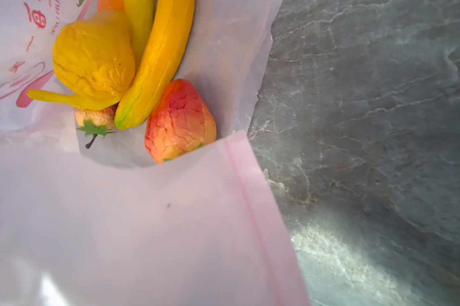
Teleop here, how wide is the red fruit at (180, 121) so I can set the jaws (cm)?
Around 4.9 cm.
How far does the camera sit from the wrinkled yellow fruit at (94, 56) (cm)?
Around 17.5 cm.
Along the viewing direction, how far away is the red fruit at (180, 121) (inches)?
Around 6.2 in.
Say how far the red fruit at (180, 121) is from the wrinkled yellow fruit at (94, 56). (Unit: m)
Around 0.088 m.
